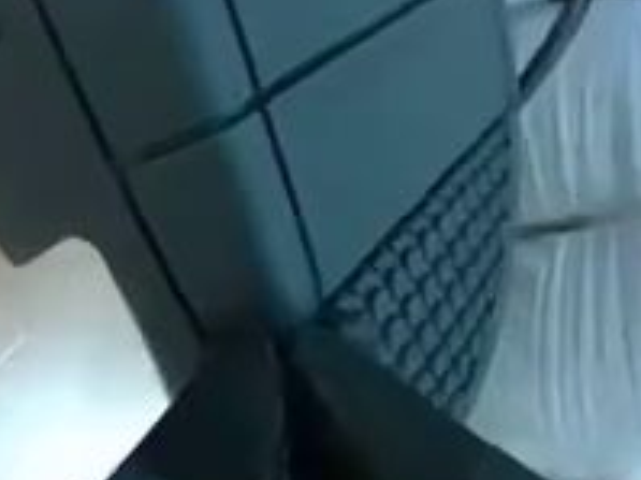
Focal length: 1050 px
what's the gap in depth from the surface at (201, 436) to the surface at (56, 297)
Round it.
4 inches

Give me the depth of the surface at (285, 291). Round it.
4 inches

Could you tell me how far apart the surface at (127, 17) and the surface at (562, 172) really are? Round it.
26 inches

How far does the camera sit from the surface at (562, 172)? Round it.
29 inches

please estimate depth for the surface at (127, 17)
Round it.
4 inches

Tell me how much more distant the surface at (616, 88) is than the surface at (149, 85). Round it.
24 inches

